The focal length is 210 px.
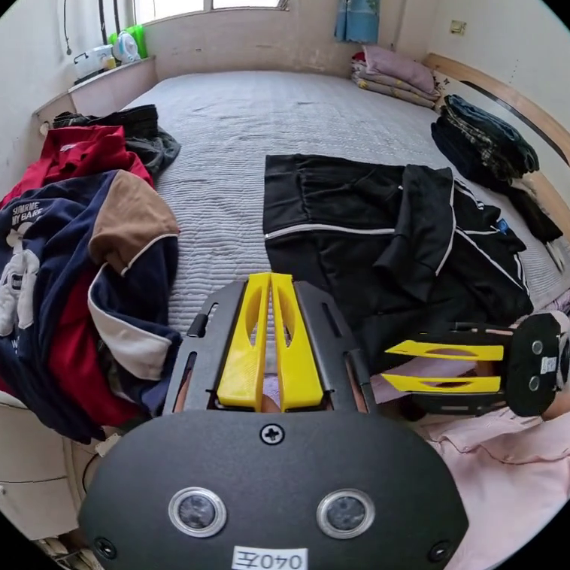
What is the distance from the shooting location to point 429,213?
0.420m

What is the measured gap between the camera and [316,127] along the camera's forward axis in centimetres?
65.7

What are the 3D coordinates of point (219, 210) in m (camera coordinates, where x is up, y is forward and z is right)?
(0.151, 0.399, -0.134)

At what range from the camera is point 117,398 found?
0.799 feet

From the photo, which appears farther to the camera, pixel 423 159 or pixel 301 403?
pixel 423 159

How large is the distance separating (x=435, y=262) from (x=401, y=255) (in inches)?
3.47

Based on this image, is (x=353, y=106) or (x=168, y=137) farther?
(x=353, y=106)

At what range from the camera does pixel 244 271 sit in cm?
33.2

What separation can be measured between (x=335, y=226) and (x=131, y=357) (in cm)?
37.3

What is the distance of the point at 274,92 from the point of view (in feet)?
2.940

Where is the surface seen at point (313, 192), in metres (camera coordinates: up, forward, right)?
(0.195, 0.421, 0.061)

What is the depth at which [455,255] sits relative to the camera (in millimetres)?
370

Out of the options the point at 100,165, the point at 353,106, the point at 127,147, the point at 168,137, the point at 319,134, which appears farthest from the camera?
the point at 353,106

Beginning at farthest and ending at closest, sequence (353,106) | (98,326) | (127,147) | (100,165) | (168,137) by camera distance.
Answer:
(353,106) > (168,137) > (127,147) > (100,165) > (98,326)

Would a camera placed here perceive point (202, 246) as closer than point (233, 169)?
Yes

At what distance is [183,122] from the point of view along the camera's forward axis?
634 millimetres

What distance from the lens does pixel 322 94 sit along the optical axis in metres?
0.958

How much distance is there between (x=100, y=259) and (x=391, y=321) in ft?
1.466

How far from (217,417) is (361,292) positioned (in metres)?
0.308

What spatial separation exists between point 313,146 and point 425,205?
379 mm

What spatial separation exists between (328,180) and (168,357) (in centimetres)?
47.2

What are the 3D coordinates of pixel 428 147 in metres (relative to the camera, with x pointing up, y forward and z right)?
(0.634, 0.730, 0.689)

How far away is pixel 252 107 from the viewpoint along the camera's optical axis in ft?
2.412
